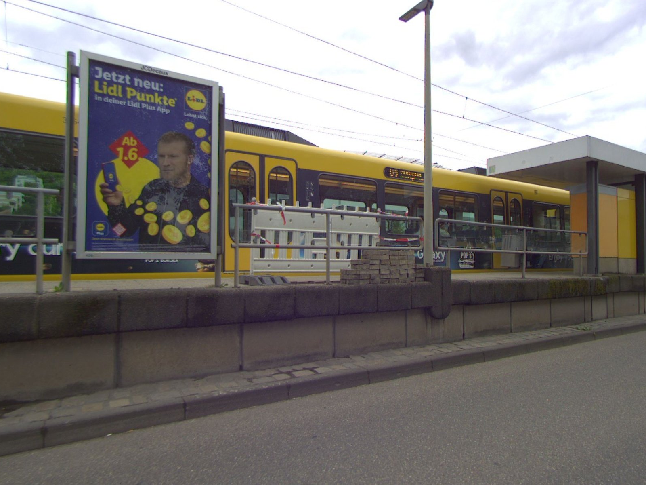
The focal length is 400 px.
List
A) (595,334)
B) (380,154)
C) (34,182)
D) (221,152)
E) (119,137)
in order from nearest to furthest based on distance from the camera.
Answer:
(34,182), (119,137), (221,152), (595,334), (380,154)

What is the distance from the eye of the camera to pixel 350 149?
26.8 feet

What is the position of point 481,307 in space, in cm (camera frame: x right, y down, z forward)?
(252, 100, 642)

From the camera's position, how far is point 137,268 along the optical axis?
599cm

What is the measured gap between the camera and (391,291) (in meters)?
5.32

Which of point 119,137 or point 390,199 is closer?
point 119,137

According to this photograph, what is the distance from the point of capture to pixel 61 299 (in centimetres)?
328

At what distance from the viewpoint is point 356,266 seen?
5.13m

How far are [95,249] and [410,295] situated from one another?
3.85 meters

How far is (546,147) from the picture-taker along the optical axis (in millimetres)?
8752

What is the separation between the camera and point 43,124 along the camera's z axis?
17.8 ft

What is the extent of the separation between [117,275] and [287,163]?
3.54m

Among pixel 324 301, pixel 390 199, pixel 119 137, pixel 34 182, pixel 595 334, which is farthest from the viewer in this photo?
pixel 390 199

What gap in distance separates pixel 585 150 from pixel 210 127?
303 inches

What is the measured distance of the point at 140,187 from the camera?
3852 millimetres

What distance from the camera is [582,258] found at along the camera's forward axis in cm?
883

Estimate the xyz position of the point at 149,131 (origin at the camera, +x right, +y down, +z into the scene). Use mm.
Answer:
(-1743, -1068, 3950)

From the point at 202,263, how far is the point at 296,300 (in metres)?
2.57

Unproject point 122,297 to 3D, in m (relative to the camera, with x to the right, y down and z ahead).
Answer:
(-1.84, 0.48, 3.58)

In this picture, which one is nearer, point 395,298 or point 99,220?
point 99,220

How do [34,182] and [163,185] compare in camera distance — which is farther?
[163,185]

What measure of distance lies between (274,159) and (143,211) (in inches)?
148

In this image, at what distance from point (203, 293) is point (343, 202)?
9.07 ft
